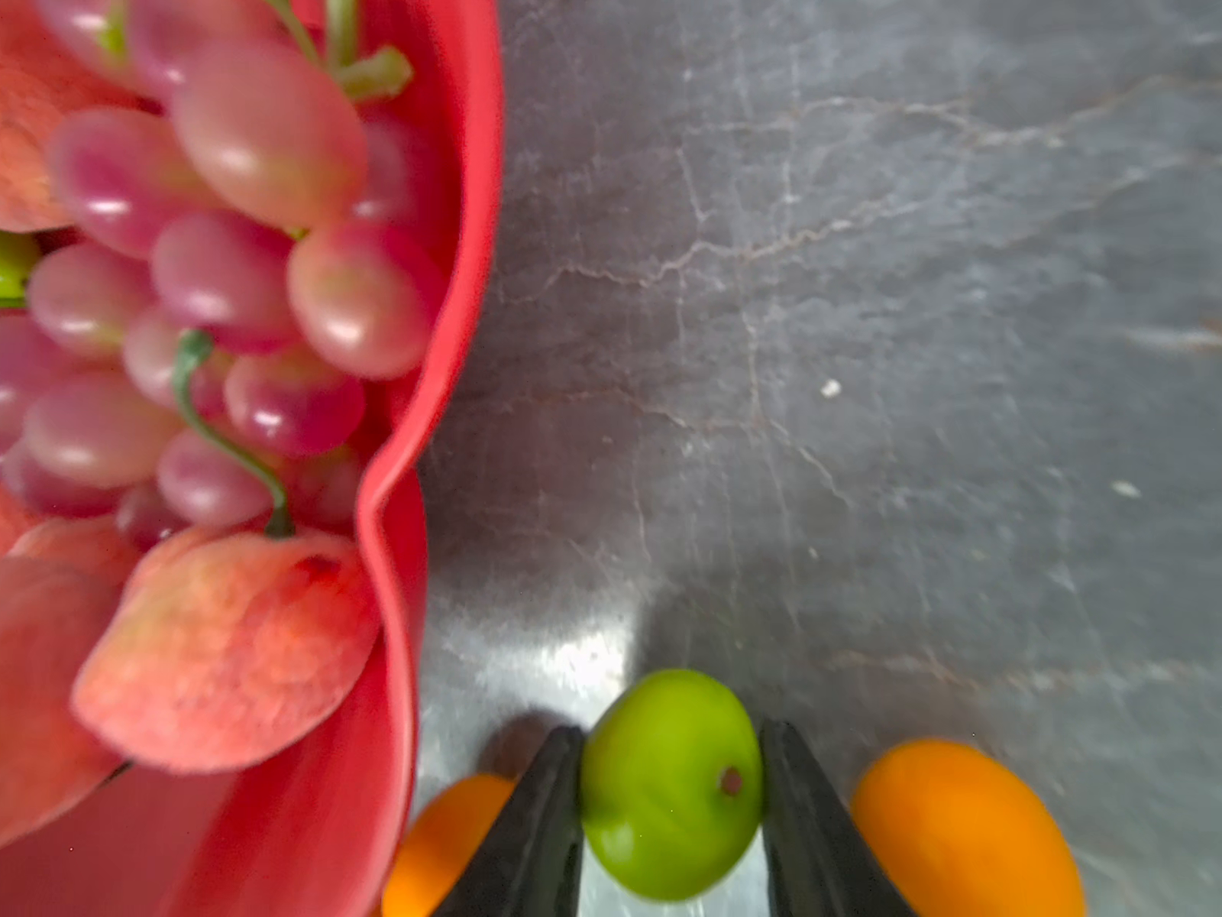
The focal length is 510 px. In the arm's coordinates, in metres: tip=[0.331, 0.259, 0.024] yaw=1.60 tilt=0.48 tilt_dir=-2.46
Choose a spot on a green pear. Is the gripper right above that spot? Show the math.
Green pear: at (670, 793)
Spot straight below the gripper: (663, 747)
Gap right in the picture: about 0.007 m
Gap up in the picture: about 0.006 m (as if seen from straight overhead; perspective puts the point's pixel below the landing spot)
Picture right, in the arm's axes = (cos(yaw), sin(yaw)) = (cos(1.60), sin(1.60)) = (-0.029, 1.000)
Picture up, in the arm's axes = (-sin(yaw), cos(yaw)) = (-1.000, -0.029)
Move = gap right * picture right + gap up * picture up = 0.007 * (-0.029, 1.000) + 0.006 * (-1.000, -0.029) = (-0.006, 0.007) m
Target = tip + move = (0.331, 0.259) + (-0.006, 0.007) = (0.325, 0.266) m
Distance to move = sqrt((-0.006)^2 + 0.007^2) = 0.009 m
Lined up (within 0.02 m)? 0.009 < 0.02, so yes
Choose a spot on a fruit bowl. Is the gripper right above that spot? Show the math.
Fruit bowl: at (472, 199)
Spot straight below the gripper: (663, 747)
Gap right in the picture: about -0.006 m
Gap up in the picture: about 0.077 m
Picture right, in the arm's axes = (cos(yaw), sin(yaw)) = (cos(1.60), sin(1.60)) = (-0.029, 1.000)
Picture up, in the arm's axes = (-sin(yaw), cos(yaw)) = (-1.000, -0.029)
Move = gap right * picture right + gap up * picture up = -0.006 * (-0.029, 1.000) + 0.077 * (-1.000, -0.029) = (-0.077, -0.008) m
Target = tip + move = (0.331, 0.259) + (-0.077, -0.008) = (0.254, 0.251) m
Distance to move = sqrt((-0.077)^2 + (-0.008)^2) = 0.077 m
Lined up (within 0.02 m)? 0.077 >= 0.02, so no
